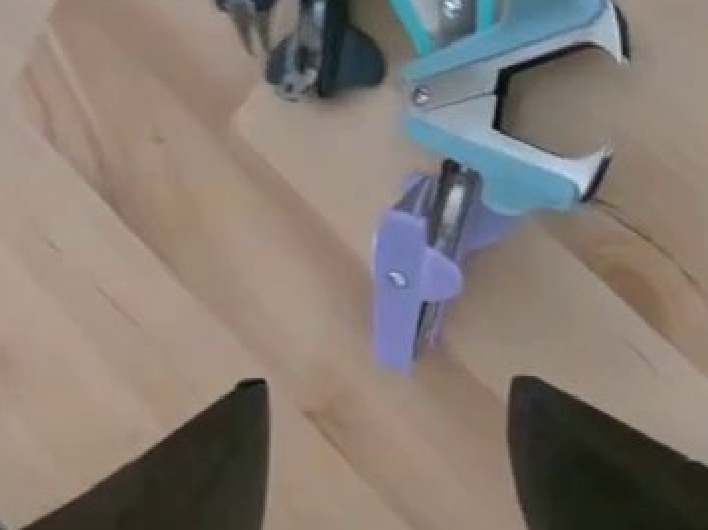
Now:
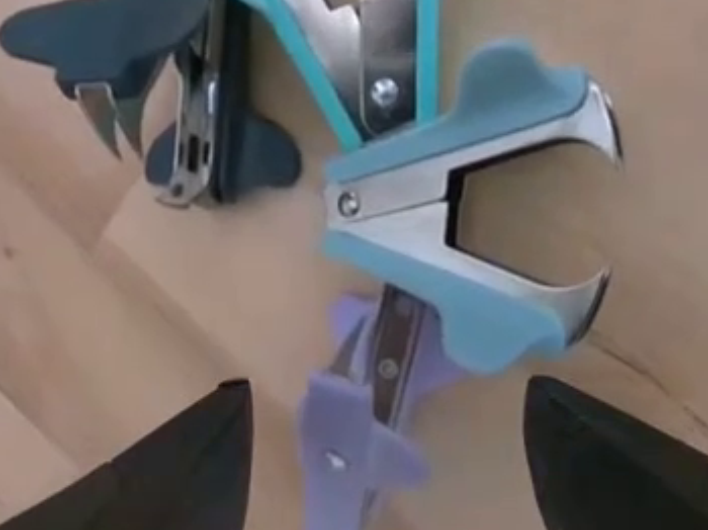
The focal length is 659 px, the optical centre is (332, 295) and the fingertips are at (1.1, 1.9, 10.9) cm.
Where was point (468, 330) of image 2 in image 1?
[503, 190]
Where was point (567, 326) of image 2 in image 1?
[578, 188]
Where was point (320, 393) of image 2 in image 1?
[388, 224]
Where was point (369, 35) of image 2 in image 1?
out of view
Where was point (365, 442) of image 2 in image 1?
[419, 261]
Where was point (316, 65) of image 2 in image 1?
out of view
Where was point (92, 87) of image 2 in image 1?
[237, 3]
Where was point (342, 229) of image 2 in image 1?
[414, 117]
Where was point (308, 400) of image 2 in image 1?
[381, 237]
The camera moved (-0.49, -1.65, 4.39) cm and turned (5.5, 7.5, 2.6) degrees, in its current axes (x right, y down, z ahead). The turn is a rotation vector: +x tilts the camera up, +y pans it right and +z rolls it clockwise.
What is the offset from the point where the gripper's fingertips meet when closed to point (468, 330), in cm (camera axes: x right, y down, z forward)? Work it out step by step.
Same point in image 1: (503, 190)
Lens distortion: small
Corrected for the turn = (503, 190) rotated by (-5.5, -7.5, -2.6) degrees = (409, 250)
Shift in y = 250 − 330 = -80 px
Pixels from centre = 250 − 295 = -45 px
Depth = (focal length × move down − pixels from centre × move ahead) ÷ shift = (659 × (-1.65) − (-45) × 4.39) ÷ (-80) = (-1087.35 − (-197.55)) ÷ (-80) = -889.8 ÷ (-80) = 11.1 cm
Right of the camera = (x − centre x) × depth ÷ focal length = (468 − 332) × 11.1 ÷ 659 = 2.3 cm
Down from the camera = (y − centre y) × depth ÷ focal length = (330 − 295) × 11.1 ÷ 659 = 0.6 cm
From the fingertips = (right, down, depth) − fingertips = (2.3, 0.6, 11.1) − (1.1, 1.9, 10.9) = (1.2, -1.3, 0.2) cm
If I closed now, would that point be between the fingertips? maybe
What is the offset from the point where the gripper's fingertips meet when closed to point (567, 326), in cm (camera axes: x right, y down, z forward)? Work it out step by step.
Same point in image 1: (578, 188)
Lens distortion: small
Corrected for the turn = (578, 188) rotated by (-5.5, -7.5, -2.6) degrees = (478, 246)
Shift in x = 478 − 567 = -89 px
Pixels from centre = 478 − 332 = 146 px
Depth = (focal length × move right − pixels from centre × move ahead) ÷ shift = (659 × (-0.49) − 146 × 4.39) ÷ (-89) = (-322.91 − 640.94) ÷ (-89) = -963.85 ÷ (-89) = 10.8 cm
Right of the camera = (x − centre x) × depth ÷ focal length = (567 − 332) × 10.8 ÷ 659 = 3.9 cm
Down from the camera = (y − centre y) × depth ÷ focal length = (326 − 295) × 10.8 ÷ 659 = 0.5 cm
From the fingertips = (right, down, depth) − fingertips = (3.9, 0.5, 10.8) − (1.1, 1.9, 10.9) = (2.8, -1.4, -0.1) cm
If I closed now, would that point be between the fingertips? maybe
